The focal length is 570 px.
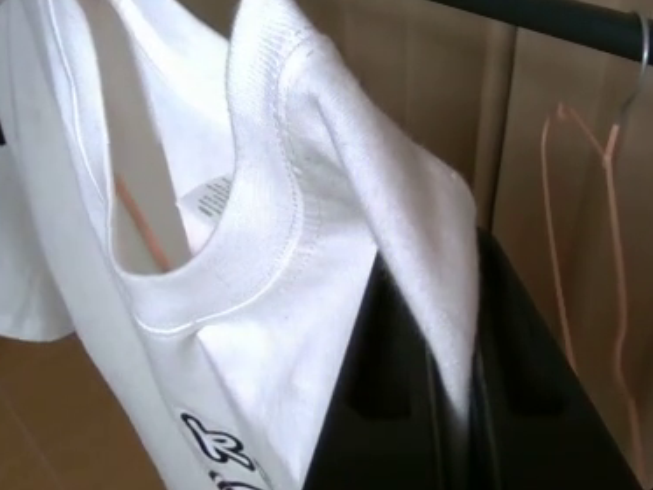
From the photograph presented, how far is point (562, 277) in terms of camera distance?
3.078 feet

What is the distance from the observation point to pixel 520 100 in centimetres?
79.6

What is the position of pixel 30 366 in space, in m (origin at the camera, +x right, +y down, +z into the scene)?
(-0.878, 0.366, 1.772)

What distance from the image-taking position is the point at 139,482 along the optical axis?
1435mm

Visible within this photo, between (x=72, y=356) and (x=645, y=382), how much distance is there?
157.0 cm

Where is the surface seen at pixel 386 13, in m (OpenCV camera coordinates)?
(0.092, -0.353, 0.861)

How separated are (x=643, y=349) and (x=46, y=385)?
1586 mm

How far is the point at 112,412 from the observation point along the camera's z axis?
1.591 meters

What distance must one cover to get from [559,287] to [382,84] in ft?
1.538

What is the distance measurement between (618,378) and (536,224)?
1.079 ft

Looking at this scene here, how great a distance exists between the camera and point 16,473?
4.907ft

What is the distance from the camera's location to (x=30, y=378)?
1.736 metres

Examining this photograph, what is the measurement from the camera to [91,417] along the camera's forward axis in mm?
1607

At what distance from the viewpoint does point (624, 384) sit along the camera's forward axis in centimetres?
96.7

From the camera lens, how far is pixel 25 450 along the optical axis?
1.547m

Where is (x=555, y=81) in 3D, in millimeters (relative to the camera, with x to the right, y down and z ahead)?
(312, -223, 739)
